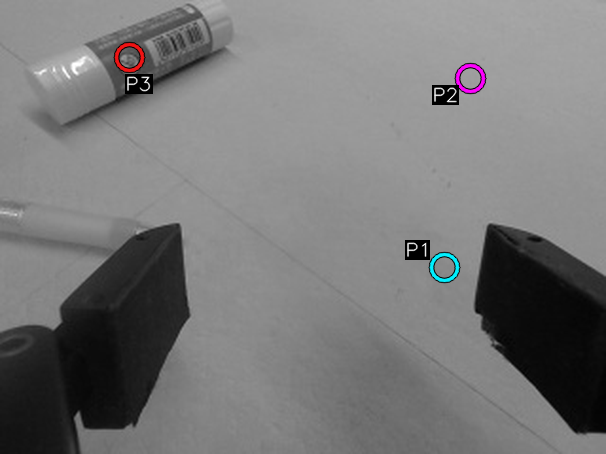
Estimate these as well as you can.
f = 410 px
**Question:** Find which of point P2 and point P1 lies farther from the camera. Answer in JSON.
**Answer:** {"value": "point P2"}

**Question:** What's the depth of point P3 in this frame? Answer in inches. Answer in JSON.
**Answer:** {"value_in": 6.9}

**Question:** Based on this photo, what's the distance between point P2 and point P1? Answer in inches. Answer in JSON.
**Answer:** {"value_in": 4.9}

